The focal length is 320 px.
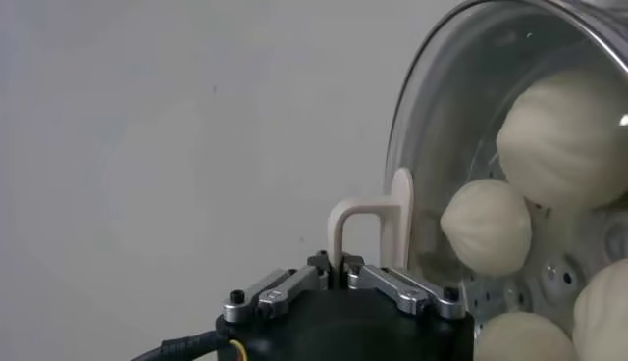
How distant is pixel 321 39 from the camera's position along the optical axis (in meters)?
0.46

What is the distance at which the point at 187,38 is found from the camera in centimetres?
45.9

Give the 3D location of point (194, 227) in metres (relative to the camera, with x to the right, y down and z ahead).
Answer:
(-0.189, 0.065, 0.512)

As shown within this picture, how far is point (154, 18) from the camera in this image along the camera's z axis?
45.4cm

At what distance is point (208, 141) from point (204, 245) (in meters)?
0.17

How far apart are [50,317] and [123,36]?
18.66 inches

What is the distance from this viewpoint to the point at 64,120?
0.48 metres

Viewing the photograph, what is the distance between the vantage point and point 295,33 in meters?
0.46

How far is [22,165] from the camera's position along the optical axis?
495 millimetres

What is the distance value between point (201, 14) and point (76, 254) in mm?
426

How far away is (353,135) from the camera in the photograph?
1.600 feet

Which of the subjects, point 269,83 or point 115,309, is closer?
point 269,83

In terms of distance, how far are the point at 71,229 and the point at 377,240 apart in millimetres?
490

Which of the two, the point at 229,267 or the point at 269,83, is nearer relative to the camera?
the point at 269,83

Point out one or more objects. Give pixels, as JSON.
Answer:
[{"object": "glass lid", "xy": [461, 109]}]

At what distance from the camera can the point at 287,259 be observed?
524 mm

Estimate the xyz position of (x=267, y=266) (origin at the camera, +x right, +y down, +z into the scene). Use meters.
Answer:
(-0.076, 0.130, 0.525)
